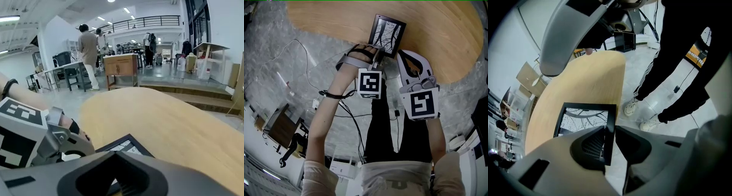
Input: I want to know how far the wooden counter at (121, 67) is from the surface at (132, 54). Tell me briefly.
Output: I'd say 0.32 m.
Input: How much distance lies between the surface at (81, 56) and the surface at (171, 95), point to point? Tell me briefly.
Output: Around 2.04 m.
Input: The wooden counter at (121, 67) is how far from the camera? Tell me briefly.
Output: 1.70 m or so.
Input: depth check: the surface at (181, 58) vs the surface at (64, 82), which is farther
Tell me briefly.
Output: It's the surface at (64, 82).
Input: How far does the camera sit from the surface at (47, 39)? Tell me briefly.
Output: It's roughly 2.67 m from the lens.
Input: Looking at this photo, what's the depth of the surface at (81, 100)? Tell me briefly.
Output: The depth is 1.88 m.
Input: From this vantage point, how far off is the surface at (171, 95)? Tell me briefly.
Output: Roughly 1.42 m.
